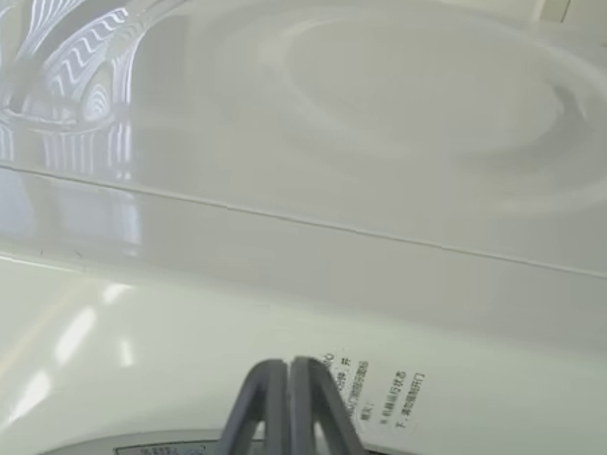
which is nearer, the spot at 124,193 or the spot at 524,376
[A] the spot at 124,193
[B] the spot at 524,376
[B]
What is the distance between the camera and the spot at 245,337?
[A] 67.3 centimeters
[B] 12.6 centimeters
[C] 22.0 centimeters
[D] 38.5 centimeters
[C]
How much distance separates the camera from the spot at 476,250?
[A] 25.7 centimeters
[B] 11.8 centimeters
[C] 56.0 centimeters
[A]
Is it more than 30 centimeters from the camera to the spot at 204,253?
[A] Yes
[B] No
[B]
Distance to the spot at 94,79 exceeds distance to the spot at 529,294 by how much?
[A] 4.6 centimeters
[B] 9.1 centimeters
[B]
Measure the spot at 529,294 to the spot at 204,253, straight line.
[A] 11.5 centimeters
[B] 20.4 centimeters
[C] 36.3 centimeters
[A]
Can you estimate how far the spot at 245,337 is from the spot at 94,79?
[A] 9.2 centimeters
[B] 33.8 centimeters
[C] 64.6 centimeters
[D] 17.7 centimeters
[D]
